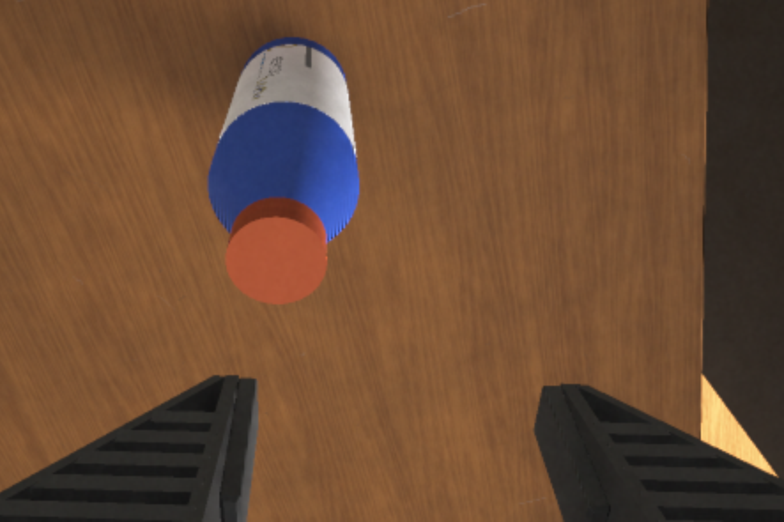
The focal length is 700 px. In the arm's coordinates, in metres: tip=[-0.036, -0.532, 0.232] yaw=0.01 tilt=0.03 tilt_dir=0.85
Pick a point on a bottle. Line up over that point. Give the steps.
Bottle: at (285, 170)
Spot straight below the gripper: (339, 6)
Offset right in the image ~ -0.020 m
Offset up in the image ~ -0.025 m
Image right, in the arm's axes = (cos(yaw), sin(yaw)) = (cos(0.01), sin(0.01)) = (1.000, 0.010)
Image up, in the arm's axes = (-sin(yaw), cos(yaw)) = (-0.010, 1.000)
Move = offset right * image right + offset up * image up = -0.020 * (1.000, 0.010) + (-0.025) * (-0.010, 1.000) = (-0.020, -0.025) m
Goal = tip + move = (-0.036, -0.532) + (-0.020, -0.025) = (-0.056, -0.557) m
Distance to move = sqrt((-0.020)**2 + (-0.025)**2) = 0.032 m
Lined up before the move (within 0.02 m)? 0.032 >= 0.02, so no
